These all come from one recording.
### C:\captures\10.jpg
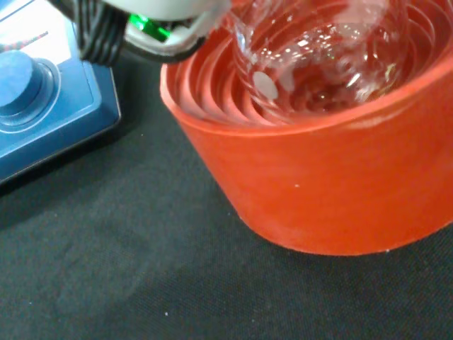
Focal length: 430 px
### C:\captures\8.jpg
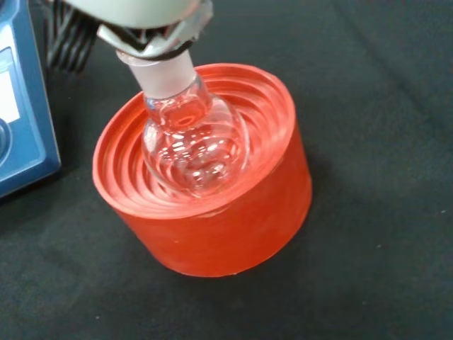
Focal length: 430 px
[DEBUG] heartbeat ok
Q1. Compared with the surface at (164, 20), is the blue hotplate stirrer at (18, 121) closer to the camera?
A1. No.

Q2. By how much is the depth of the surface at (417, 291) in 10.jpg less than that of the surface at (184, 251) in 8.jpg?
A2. 7.3 cm.

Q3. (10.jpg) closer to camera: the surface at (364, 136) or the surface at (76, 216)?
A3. The surface at (364, 136).

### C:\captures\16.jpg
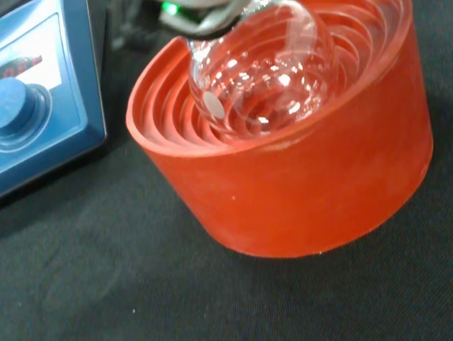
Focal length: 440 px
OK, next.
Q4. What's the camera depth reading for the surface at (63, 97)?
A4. Roughly 22.7 cm.

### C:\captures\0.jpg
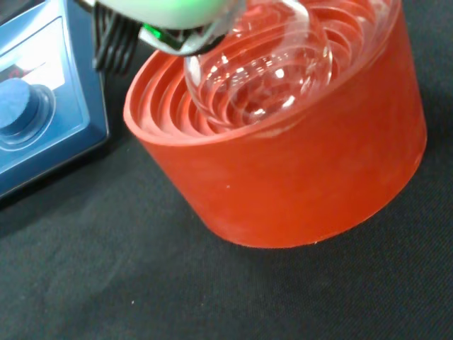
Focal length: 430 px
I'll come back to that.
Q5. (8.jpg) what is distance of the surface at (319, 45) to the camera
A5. Roughly 28.8 cm.

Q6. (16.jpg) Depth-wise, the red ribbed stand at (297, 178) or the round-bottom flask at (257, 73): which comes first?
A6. The red ribbed stand.

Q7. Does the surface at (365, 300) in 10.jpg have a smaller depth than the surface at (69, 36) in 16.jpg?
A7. Yes.

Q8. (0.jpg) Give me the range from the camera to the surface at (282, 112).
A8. Roughly 10.7 cm.

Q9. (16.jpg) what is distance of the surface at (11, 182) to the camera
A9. Roughly 22.9 cm.

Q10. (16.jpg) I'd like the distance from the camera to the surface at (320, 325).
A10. Roughly 12.3 cm.

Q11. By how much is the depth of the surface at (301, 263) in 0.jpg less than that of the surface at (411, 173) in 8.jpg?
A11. 7.1 cm.

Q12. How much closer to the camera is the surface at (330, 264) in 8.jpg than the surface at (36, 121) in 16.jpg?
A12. 3.7 cm.

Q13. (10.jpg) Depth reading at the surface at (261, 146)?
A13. Roughly 9.6 cm.

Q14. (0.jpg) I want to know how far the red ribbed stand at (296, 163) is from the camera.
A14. Roughly 11.5 cm.

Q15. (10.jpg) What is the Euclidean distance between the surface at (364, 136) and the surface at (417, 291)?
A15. Roughly 4.6 cm.

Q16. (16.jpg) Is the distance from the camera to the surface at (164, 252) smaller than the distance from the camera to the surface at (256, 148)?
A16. No.

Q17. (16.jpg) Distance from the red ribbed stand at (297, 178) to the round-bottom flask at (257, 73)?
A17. Roughly 4.2 cm.

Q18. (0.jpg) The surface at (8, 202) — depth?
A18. Roughly 24.6 cm.

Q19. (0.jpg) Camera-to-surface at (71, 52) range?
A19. Roughly 24.3 cm.

